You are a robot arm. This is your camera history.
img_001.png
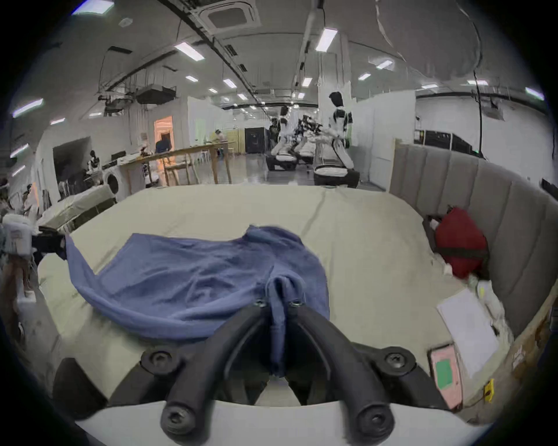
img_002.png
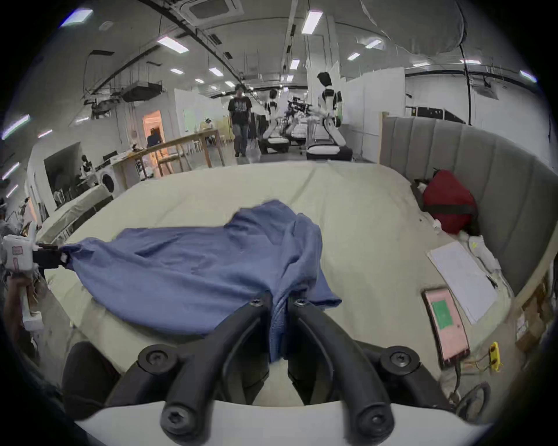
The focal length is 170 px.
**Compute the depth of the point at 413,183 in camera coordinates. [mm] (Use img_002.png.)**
around 542 mm

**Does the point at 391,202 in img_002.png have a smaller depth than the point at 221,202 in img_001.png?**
yes

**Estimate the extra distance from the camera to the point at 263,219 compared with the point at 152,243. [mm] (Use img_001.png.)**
around 180 mm

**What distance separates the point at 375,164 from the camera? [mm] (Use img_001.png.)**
around 2621 mm

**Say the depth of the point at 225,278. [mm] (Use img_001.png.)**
around 320 mm

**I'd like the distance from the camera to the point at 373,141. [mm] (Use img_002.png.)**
around 2410 mm

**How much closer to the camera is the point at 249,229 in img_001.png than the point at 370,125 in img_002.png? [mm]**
1905 mm

